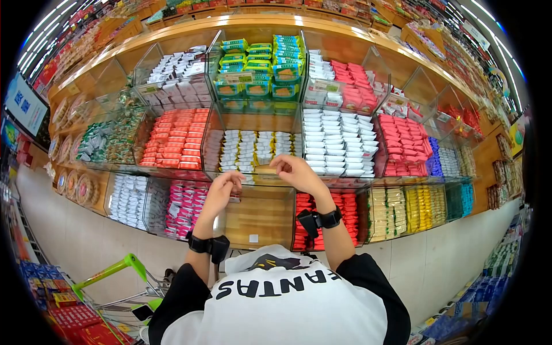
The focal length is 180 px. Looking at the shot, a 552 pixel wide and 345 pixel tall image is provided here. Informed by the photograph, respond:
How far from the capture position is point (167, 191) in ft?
2.488

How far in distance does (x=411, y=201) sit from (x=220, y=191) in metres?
0.887

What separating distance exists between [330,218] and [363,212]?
15.89 inches

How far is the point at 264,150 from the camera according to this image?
0.689m

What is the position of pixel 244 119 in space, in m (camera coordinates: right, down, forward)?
(-0.099, -0.192, 0.739)

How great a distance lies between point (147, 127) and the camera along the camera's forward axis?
1.901ft

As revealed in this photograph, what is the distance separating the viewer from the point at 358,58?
573 mm

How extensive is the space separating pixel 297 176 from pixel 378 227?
0.506 metres

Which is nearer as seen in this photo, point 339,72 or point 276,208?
point 339,72

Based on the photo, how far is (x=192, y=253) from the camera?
334 mm

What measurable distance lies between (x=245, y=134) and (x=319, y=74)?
373 mm

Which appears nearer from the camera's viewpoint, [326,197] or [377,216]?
[326,197]

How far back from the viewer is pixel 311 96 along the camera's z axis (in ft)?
1.749

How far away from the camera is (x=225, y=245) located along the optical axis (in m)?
0.342

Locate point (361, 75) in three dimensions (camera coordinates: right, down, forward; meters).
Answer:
(0.375, -0.352, 0.566)

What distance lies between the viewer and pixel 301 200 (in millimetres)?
664

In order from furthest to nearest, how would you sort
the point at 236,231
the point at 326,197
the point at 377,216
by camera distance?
the point at 236,231, the point at 377,216, the point at 326,197

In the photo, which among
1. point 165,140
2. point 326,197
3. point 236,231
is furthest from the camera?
point 236,231

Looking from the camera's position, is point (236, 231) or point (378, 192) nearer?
point (378, 192)

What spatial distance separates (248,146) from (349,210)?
0.489m

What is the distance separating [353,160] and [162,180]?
0.787 m

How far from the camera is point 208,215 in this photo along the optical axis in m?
0.340

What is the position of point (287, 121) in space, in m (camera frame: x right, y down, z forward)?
(0.084, -0.181, 0.736)
